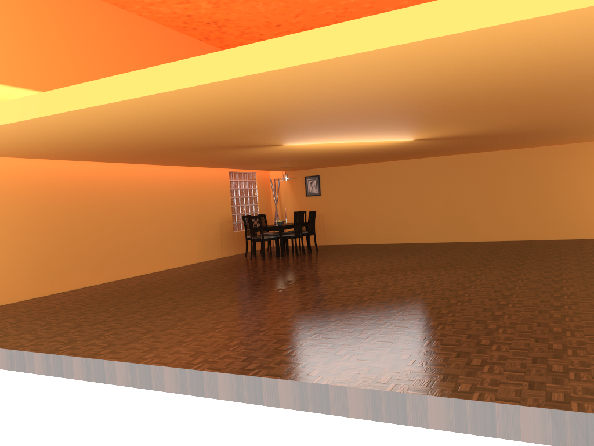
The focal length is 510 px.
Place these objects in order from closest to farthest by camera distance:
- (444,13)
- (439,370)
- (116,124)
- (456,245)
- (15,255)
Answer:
(444,13), (439,370), (116,124), (15,255), (456,245)

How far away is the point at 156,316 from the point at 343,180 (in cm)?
696

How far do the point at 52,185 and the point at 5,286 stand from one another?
1434 millimetres

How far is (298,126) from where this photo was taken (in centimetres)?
496

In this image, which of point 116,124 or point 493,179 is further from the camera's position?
point 493,179

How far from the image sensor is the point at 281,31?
9586 millimetres

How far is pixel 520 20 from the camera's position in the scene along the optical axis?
2.24m

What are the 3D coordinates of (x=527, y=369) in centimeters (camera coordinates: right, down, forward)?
(125, 80, 280)

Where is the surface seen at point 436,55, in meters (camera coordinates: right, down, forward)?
(0.74, -0.88, 2.72)

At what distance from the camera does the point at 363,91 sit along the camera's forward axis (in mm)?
3511

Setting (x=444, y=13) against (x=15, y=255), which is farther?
(x=15, y=255)

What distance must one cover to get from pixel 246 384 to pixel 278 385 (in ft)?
0.69

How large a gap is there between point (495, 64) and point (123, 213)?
6.27 metres

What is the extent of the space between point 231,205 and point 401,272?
480 centimetres

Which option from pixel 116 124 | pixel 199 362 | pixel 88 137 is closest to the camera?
pixel 199 362

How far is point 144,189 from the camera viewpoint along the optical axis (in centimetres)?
833

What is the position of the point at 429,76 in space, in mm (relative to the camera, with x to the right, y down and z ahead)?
(826, -909, 3207)

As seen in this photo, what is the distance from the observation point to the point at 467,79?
3362 millimetres

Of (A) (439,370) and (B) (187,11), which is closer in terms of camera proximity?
(A) (439,370)

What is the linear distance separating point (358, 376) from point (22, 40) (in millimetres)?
6157

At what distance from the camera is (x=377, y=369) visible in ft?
9.71

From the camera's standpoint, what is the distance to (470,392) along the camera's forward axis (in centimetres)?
254

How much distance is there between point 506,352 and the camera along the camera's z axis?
10.2ft
